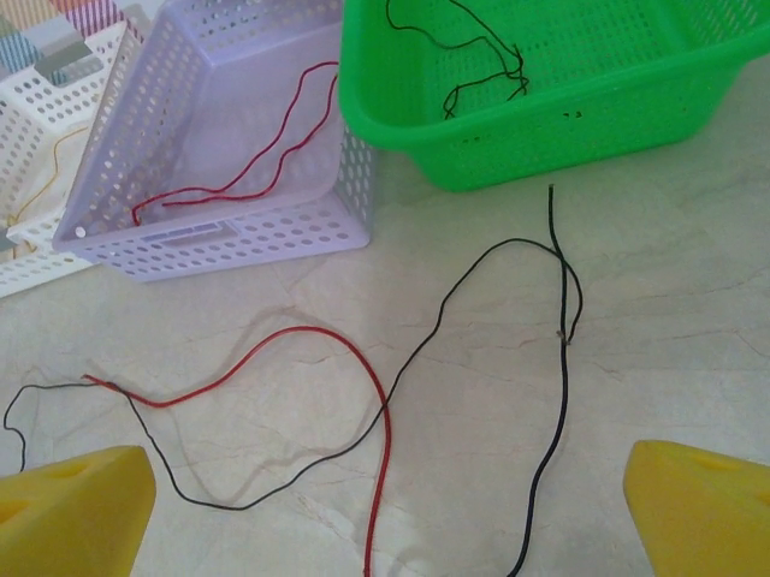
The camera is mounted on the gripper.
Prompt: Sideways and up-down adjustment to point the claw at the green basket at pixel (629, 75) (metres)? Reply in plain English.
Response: Lining up the fingers on the green basket means moving them 0.121 m to the right and 0.066 m up.

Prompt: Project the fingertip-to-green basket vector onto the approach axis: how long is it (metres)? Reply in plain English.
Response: In the pointing direction, the distance still to close between the jaws and the green basket is 0.186 m.

